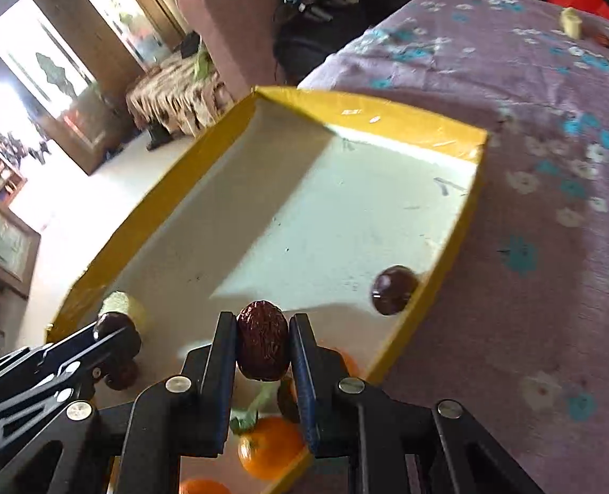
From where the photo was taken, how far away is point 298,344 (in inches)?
3.96

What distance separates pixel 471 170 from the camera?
0.691 ft

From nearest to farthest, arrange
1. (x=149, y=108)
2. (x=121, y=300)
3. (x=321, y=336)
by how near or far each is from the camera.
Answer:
(x=321, y=336) → (x=121, y=300) → (x=149, y=108)

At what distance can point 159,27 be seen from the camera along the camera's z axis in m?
2.349

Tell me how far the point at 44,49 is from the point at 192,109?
174.7 centimetres

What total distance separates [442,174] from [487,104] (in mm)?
98

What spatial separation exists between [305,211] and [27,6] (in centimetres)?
313.3

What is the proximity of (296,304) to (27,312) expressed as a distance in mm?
2466

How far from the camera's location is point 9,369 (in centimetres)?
12.4

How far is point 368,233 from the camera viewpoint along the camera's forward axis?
21.8 centimetres

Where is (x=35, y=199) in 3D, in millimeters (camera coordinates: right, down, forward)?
(-3133, -551, 2852)

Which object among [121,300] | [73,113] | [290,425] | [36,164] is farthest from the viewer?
[36,164]

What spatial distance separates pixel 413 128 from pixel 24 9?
315.4cm

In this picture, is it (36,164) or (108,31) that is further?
(36,164)

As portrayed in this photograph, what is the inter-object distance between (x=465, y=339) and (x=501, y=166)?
0.136m

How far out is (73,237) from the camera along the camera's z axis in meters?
1.953

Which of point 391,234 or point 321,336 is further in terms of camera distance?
point 391,234

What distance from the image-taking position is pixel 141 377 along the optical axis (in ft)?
0.671

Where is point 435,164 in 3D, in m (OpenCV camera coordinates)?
(0.101, -0.061, 0.229)

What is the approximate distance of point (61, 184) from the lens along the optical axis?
268.7 cm

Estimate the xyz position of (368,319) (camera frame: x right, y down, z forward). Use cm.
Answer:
(3.8, 4.2, 18.7)

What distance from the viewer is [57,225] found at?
2175mm

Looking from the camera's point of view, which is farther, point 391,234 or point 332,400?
point 391,234
